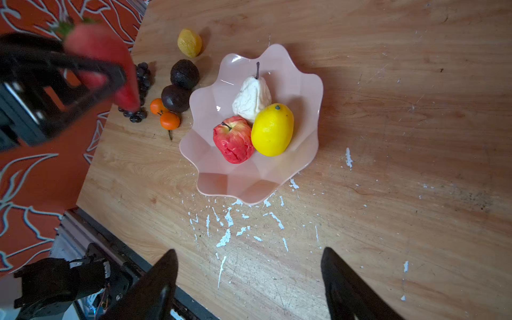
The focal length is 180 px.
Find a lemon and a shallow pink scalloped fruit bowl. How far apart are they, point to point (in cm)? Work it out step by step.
Lemon: at (272, 128), depth: about 24.2 cm
Shallow pink scalloped fruit bowl: at (248, 181), depth: about 29.9 cm
Difference in the image plane: about 8.3 cm
Depth difference = 29.9 - 24.2 = 5.7 cm
Distance = sqrt(difference in the image plane^2 + depth difference^2) = sqrt(8.3^2 + 5.7^2) = 10.1 cm
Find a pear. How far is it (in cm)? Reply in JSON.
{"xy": [253, 98], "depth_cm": 27.8}
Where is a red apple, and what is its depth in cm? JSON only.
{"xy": [232, 132], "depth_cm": 28.4}
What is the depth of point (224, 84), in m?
0.353
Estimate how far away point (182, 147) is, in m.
0.333
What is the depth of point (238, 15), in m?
0.443
